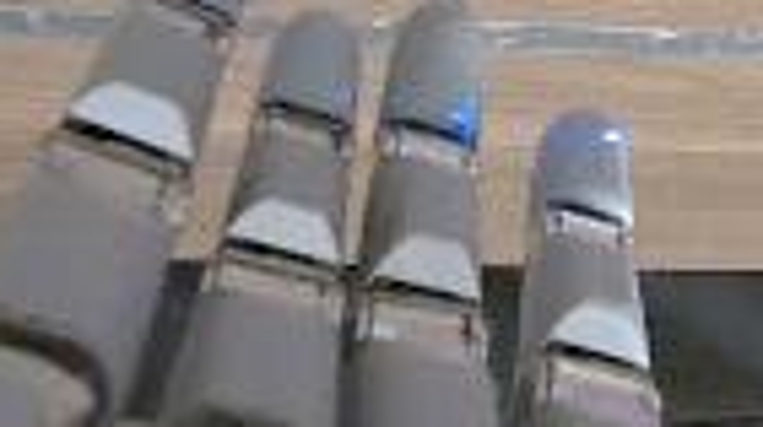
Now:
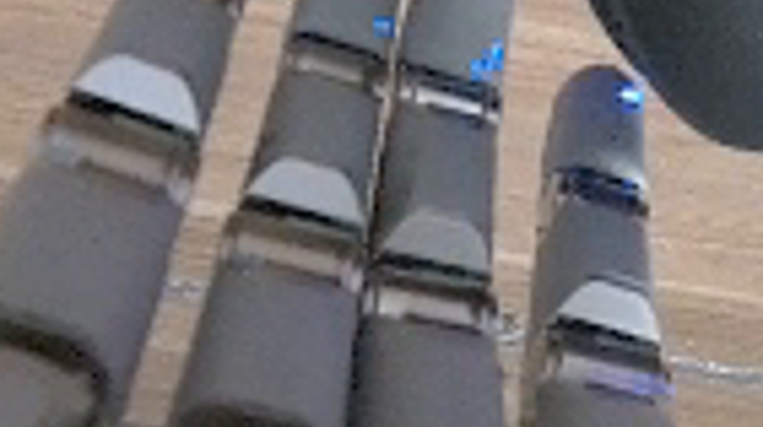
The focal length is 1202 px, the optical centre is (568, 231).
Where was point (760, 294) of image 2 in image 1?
out of view
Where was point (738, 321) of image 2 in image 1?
out of view
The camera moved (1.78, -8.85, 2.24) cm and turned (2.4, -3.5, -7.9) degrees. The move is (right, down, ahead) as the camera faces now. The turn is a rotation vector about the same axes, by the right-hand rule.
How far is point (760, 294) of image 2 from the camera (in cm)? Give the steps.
Same point in image 1: out of view, so can't triangulate
Depth ≈ 36.2 cm
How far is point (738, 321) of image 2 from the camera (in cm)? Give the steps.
Same point in image 1: out of view, so can't triangulate
Depth ≈ 38.7 cm
